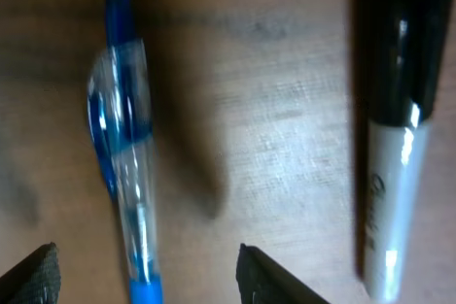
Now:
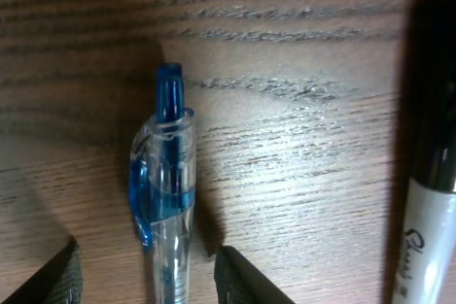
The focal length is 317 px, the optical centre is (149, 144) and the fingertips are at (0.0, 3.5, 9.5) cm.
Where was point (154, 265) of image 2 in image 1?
[120, 209]
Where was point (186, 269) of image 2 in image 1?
[151, 210]
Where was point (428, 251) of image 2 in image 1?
[389, 195]
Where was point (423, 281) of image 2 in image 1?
[388, 230]
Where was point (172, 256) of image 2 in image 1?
[134, 195]
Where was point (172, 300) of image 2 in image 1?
[139, 245]
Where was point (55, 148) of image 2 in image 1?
[20, 86]
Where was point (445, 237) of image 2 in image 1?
[405, 176]
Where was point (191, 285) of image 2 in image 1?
[157, 225]
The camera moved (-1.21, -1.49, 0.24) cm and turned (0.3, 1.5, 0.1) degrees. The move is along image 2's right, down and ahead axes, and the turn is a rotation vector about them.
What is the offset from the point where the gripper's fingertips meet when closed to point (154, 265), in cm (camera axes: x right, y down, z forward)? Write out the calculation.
Same point in image 1: (120, 209)
Lens distortion: small
With the camera's turn undone = (120, 209) rotated by (-0.3, -1.5, -0.1) degrees = (112, 211)
Shift in y = 211 − 265 = -54 px
Pixels from centre = 211 − 144 = 67 px
Depth = (focal length × move down − pixels from centre × move ahead) / shift = (317 × (-1.49) − 67 × 0.24) / (-54) = (-472.33 − 16.08) / (-54) = -488.41 / (-54) = 9.0 cm
Right of the camera = (x − centre x) × depth / focal length = (154 − 149) × 9.0 / 317 = 0.1 cm
Down from the camera = (y − centre y) × depth / focal length = (265 − 144) × 9.0 / 317 = 3.4 cm
Offset = (right, down, depth) − fingertips = (0.1, 3.4, 9.0) − (0.0, 3.5, 9.5) = (0.1, -0.1, -0.5) cm
Between the fingers? yes
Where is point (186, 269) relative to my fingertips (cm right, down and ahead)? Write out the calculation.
Same point in image 1: (151, 210)
Lens distortion: small
With the camera's turn undone = (151, 210) rotated by (-0.3, -1.5, -0.1) degrees = (143, 212)
Shift in y = 212 − 269 = -57 px
Pixels from centre = 212 − 144 = 68 px
Depth = (focal length × move down − pixels from centre × move ahead) / shift = (317 × (-1.49) − 68 × 0.24) / (-57) = (-472.33 − 16.32) / (-57) = -488.65 / (-57) = 8.6 cm
Right of the camera = (x − centre x) × depth / focal length = (186 − 149) × 8.6 / 317 = 1.0 cm
Down from the camera = (y − centre y) × depth / focal length = (269 − 144) × 8.6 / 317 = 3.4 cm
Offset = (right, down, depth) − fingertips = (1.0, 3.4, 8.6) − (0.0, 3.5, 9.5) = (1.0, -0.1, -0.9) cm
Between the fingers? yes
